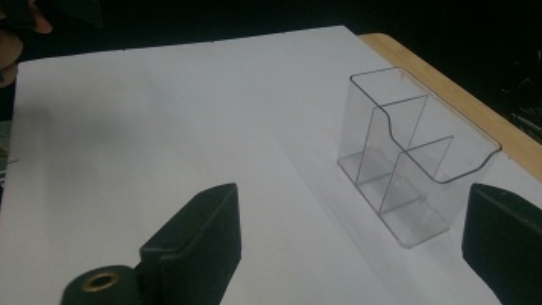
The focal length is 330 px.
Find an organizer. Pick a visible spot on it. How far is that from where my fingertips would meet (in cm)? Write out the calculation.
Where the fingertips would meet: at (342, 201), depth ≈ 11.2 cm
Organizer: at (416, 152), depth ≈ 27.0 cm
Ahead = object depth − fingertip depth = 27.0 − 11.2 = 15.8 cm
Right of the fingertips ≈ 7.3 cm
Down from the fingertips ≈ -3.1 cm
Straight-line distance = √(ahead² + right² + down²) = √(15.8² + 7.3² + (-3.1)²) = 17.7 cm
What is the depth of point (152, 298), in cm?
6.2
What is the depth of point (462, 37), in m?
1.532
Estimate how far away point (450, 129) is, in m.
0.282
